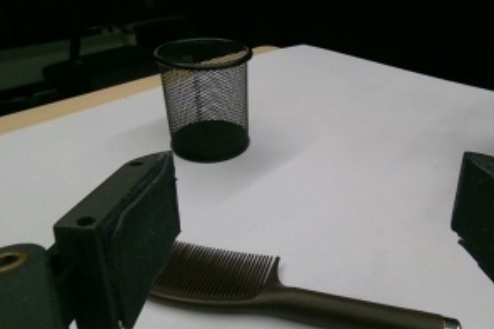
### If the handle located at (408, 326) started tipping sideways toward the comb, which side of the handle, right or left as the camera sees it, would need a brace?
Left

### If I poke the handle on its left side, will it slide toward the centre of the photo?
No

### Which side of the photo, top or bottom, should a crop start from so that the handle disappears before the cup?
Bottom

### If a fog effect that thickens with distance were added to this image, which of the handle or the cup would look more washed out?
The cup

